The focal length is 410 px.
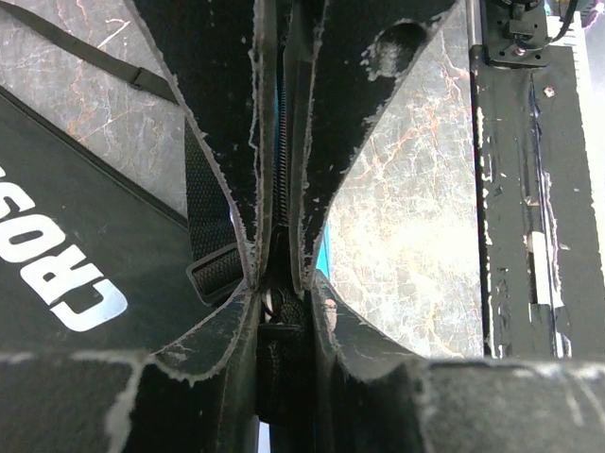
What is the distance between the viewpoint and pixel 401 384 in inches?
1.30

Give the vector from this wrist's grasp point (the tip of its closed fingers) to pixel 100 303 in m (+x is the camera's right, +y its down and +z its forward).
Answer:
(-0.162, 0.045, 0.186)

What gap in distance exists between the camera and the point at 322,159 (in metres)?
0.08

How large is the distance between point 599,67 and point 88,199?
0.56 meters

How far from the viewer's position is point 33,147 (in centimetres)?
37.6

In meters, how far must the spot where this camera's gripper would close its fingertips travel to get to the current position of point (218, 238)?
0.03

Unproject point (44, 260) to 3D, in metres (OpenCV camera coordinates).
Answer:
(-0.220, 0.029, 0.342)

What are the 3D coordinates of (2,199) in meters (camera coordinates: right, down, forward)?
(-0.267, -0.024, 0.355)

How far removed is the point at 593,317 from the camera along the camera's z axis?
0.39 meters

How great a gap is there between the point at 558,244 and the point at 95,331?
0.43 meters

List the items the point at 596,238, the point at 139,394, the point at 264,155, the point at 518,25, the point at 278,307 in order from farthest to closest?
1. the point at 518,25
2. the point at 596,238
3. the point at 278,307
4. the point at 264,155
5. the point at 139,394

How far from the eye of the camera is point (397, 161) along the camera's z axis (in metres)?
0.41

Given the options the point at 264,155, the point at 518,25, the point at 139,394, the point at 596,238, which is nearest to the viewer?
the point at 139,394

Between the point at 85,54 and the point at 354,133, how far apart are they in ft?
1.44

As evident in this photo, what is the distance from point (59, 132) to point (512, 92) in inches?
18.34

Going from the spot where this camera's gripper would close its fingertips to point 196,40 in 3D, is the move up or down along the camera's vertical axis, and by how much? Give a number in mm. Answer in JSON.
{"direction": "up", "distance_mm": 48}

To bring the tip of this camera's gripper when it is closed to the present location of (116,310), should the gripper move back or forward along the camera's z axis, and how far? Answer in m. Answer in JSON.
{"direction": "forward", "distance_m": 0.186}

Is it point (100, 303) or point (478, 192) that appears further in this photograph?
point (478, 192)

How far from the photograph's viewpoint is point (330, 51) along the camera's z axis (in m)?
0.07

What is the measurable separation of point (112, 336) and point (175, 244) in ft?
0.30

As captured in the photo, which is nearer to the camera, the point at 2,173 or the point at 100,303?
the point at 100,303

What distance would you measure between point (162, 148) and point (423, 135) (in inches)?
10.36

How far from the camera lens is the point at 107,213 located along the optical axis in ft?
1.21

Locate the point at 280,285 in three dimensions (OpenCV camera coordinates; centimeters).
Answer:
(-0.7, 1.7, 12.2)

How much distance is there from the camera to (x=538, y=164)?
0.42m

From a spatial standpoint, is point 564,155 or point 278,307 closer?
point 278,307

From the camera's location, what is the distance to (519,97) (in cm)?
44.3
